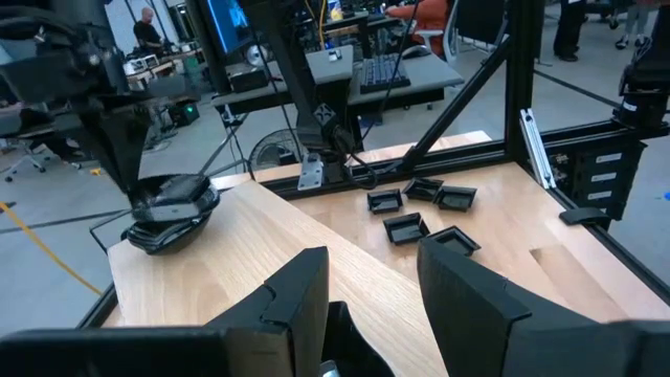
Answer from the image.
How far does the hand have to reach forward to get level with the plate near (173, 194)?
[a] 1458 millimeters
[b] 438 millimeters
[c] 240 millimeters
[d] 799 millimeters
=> [c] 240 millimeters
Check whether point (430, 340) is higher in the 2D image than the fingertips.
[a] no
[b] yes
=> [a] no
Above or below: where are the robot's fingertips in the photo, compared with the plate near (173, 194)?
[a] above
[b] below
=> [b] below
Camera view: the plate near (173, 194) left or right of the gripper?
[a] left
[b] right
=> [a] left
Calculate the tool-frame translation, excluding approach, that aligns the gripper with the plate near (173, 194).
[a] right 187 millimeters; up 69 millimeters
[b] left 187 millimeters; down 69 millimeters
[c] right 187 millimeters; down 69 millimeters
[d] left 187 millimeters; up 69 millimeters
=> [b] left 187 millimeters; down 69 millimeters
